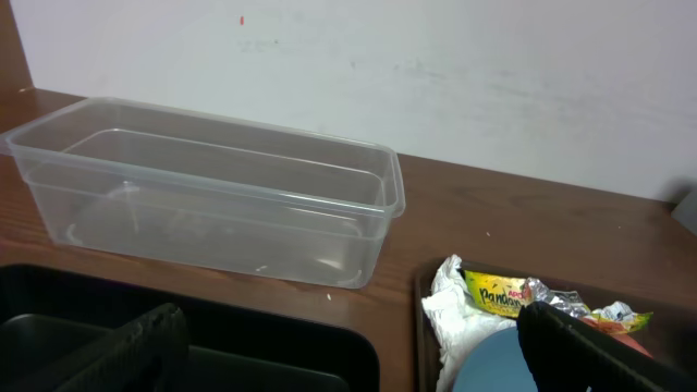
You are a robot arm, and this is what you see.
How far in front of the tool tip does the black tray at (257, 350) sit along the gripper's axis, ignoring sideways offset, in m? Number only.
0.108

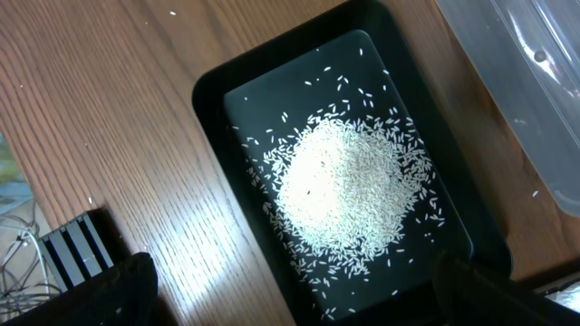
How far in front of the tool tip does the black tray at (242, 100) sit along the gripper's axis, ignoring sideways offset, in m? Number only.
0.214

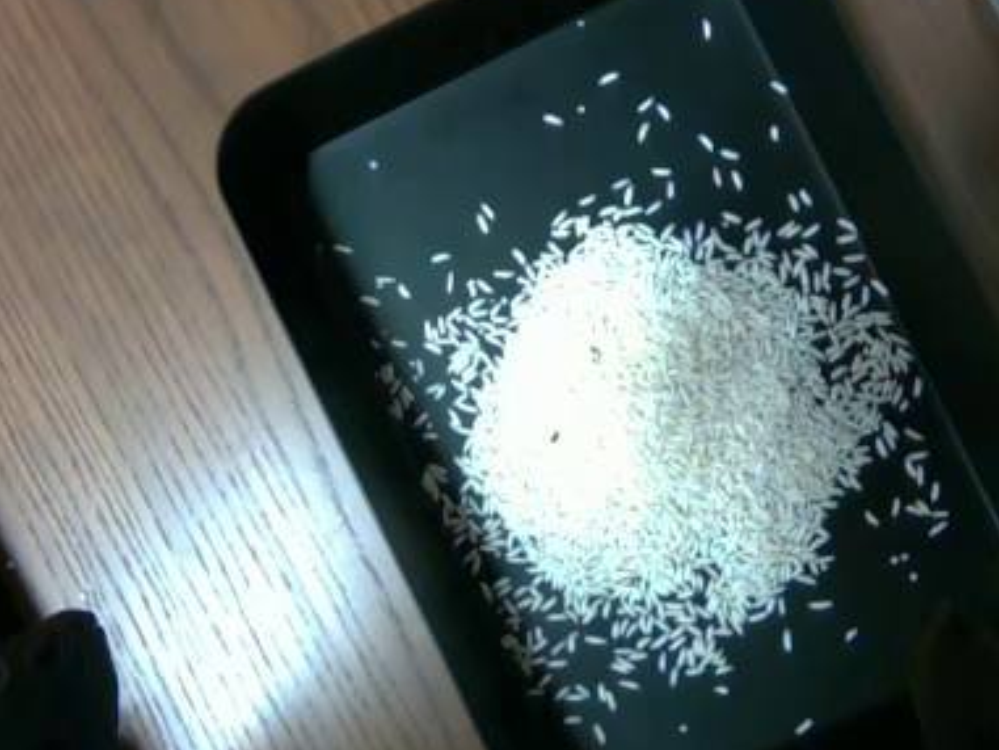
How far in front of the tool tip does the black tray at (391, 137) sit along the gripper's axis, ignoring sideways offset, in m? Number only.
0.219

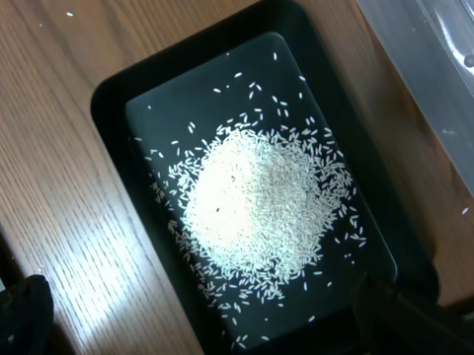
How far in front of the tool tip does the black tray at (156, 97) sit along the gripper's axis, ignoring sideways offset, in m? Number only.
0.219

